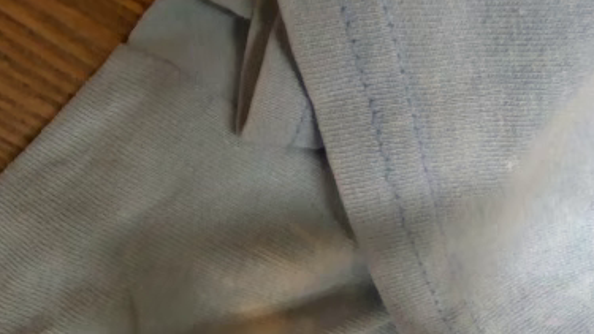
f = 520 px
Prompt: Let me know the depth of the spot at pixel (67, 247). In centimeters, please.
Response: 11 cm.

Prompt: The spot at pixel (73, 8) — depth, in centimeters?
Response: Estimated at 10 cm.

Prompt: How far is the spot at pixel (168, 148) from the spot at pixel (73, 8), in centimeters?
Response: approx 3 cm

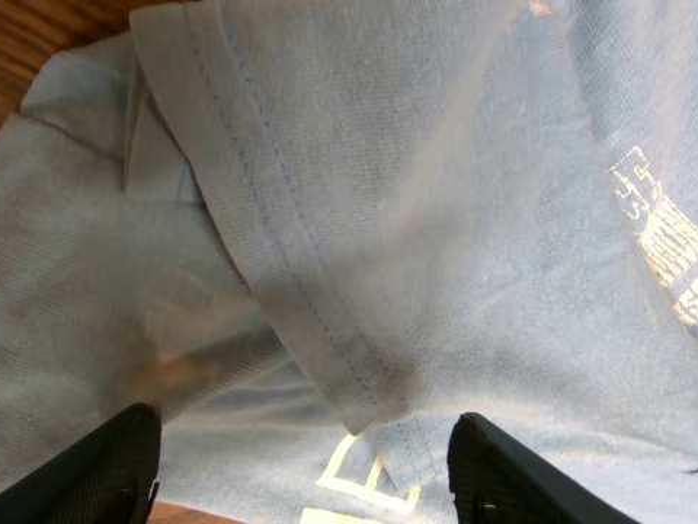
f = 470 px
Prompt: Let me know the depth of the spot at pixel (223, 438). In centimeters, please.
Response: 13 cm.

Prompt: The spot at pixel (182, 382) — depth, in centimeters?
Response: Estimated at 11 cm.

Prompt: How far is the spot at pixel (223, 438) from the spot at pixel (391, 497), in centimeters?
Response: approx 6 cm

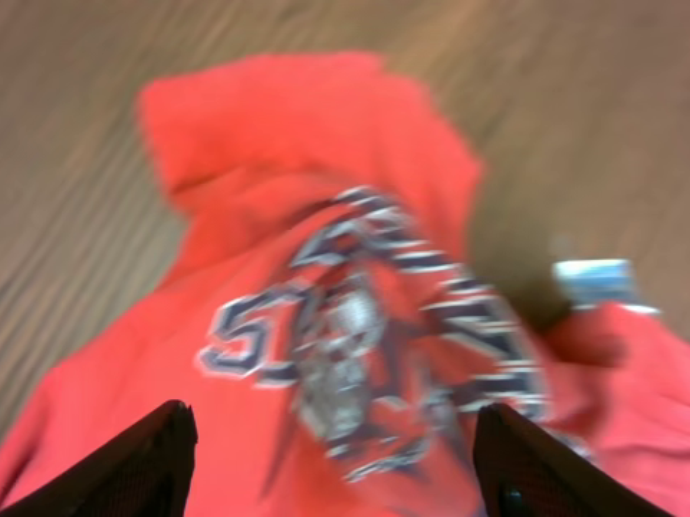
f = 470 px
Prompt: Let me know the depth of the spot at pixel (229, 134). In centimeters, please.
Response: 25 cm.

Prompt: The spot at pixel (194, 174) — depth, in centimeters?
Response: Estimated at 25 cm.

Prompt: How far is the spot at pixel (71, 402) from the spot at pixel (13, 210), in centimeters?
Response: approx 11 cm

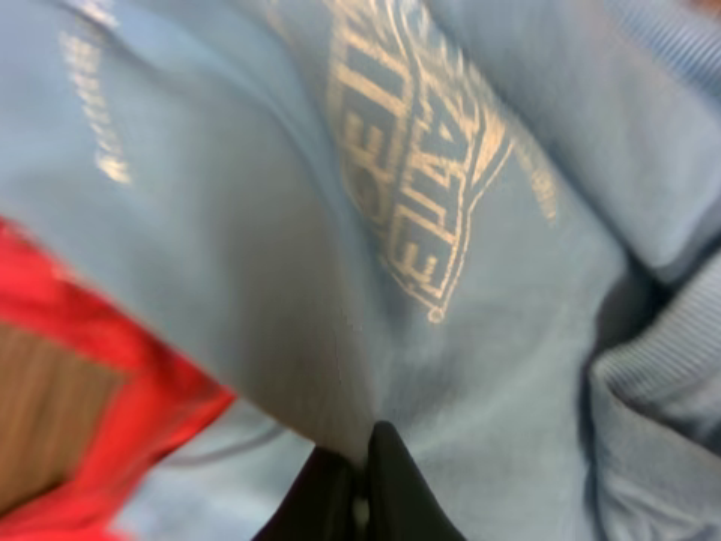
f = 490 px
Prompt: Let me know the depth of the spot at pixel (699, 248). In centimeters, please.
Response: 11 cm.

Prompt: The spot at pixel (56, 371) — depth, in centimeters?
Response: Estimated at 13 cm.

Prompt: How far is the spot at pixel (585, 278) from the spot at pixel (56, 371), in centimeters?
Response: approx 14 cm

